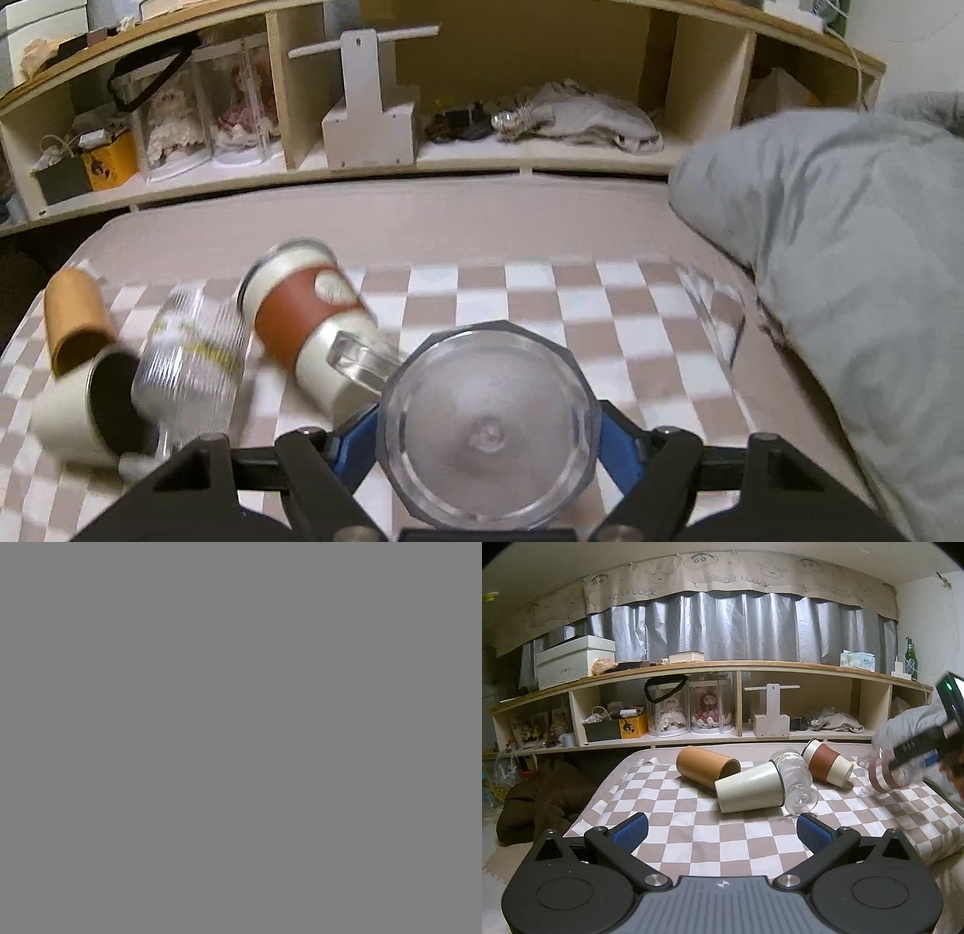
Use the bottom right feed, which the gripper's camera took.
### I'd like the distance from the camera to the spot at pixel (764, 585). (in cm)
83.5

### Which one's further back, the checkered cloth @ (693, 832) or the brown sleeve @ (827, 764)?
brown sleeve

### How far apart, point to point, are the cream cup @ (750, 791) and the checkered cloth @ (693, 832)? (in cm)
11.0

